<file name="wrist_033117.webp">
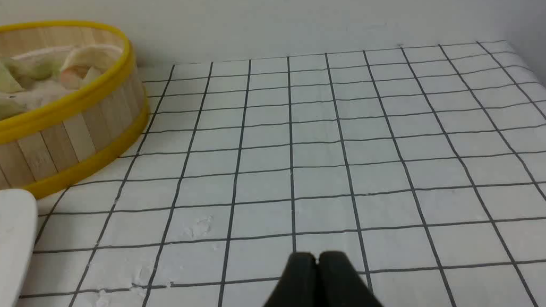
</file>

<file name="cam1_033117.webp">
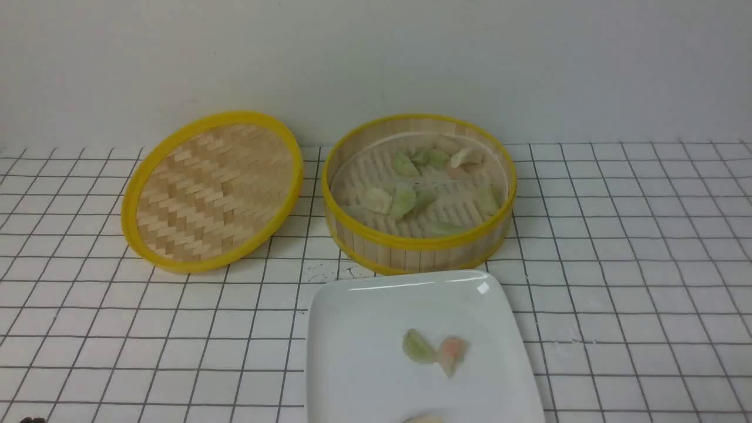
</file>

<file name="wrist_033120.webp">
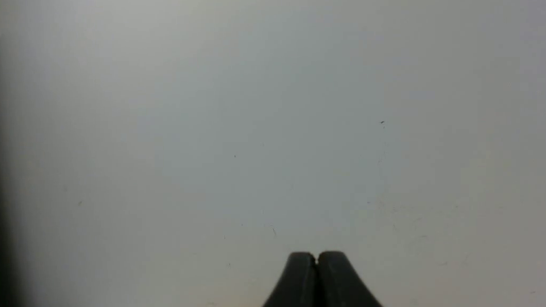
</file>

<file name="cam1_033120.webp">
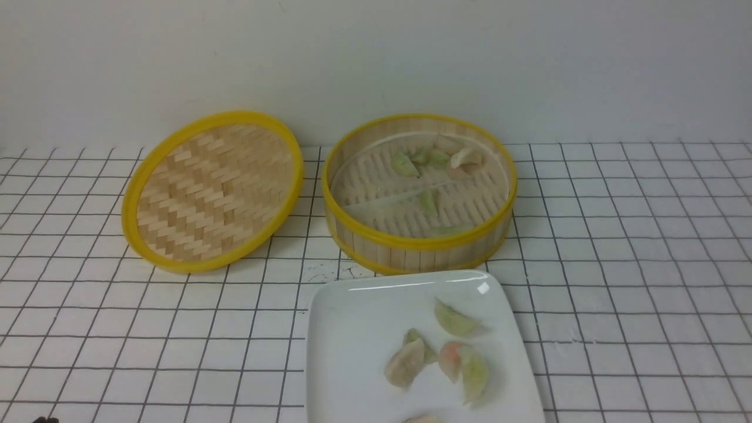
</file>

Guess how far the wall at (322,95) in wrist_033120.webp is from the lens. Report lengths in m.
Maybe 0.416 meters.
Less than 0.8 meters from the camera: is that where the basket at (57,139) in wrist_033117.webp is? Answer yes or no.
yes
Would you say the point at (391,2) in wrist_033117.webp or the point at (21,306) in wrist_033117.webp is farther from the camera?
Farther: the point at (391,2) in wrist_033117.webp
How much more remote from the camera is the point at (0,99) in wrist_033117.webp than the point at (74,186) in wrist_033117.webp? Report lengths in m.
The point at (0,99) in wrist_033117.webp is farther by 0.091 meters.
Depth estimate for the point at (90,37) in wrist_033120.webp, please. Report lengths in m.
I'd estimate 0.524 meters.
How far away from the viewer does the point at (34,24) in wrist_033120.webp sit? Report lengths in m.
About 0.558 meters.
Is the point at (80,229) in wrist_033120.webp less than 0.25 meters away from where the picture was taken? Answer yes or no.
no
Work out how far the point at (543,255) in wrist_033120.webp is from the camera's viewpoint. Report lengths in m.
0.359 meters from the camera.
